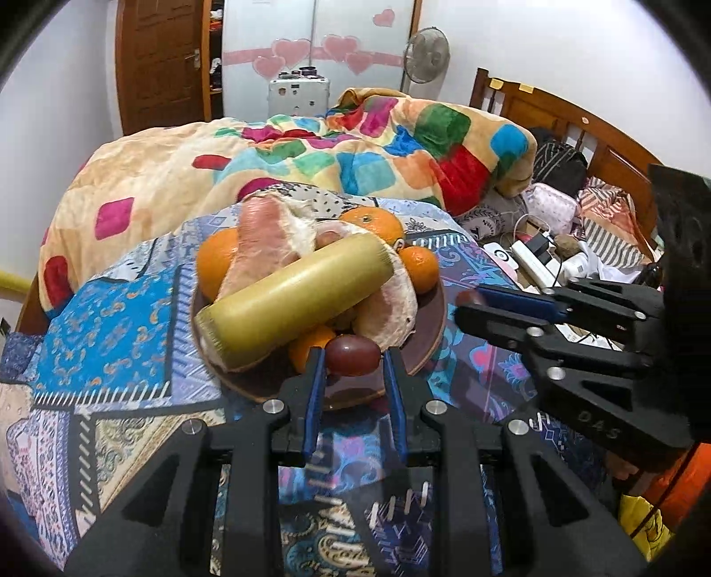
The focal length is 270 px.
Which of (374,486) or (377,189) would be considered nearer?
(374,486)

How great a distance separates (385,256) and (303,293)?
5.1 cm

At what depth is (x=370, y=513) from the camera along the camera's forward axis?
0.359 ft

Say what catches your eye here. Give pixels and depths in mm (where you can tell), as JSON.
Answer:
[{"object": "dark red fruit", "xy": [353, 353], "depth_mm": 116}, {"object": "patterned cloth", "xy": [111, 319]}, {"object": "brown bowl", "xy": [426, 350], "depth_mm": 166}, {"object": "long yellow-green cylinder", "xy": [295, 295], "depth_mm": 131}]

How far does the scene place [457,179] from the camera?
546mm

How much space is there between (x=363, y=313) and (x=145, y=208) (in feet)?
1.451

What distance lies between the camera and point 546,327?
105 mm

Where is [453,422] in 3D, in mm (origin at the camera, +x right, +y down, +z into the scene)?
(29, 40, 70)

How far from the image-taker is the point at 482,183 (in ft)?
1.726

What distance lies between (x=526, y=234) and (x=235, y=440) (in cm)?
85.3

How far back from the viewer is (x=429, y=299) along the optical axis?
205mm

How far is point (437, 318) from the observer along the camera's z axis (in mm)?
187

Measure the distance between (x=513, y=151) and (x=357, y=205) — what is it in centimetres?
41.3

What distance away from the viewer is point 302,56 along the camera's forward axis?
1360 mm

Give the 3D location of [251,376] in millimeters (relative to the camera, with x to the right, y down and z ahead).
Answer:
(-64, 54, 151)

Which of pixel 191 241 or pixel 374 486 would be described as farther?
pixel 191 241

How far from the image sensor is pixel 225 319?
116 mm

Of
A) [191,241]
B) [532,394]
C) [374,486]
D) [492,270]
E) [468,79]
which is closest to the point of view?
[374,486]
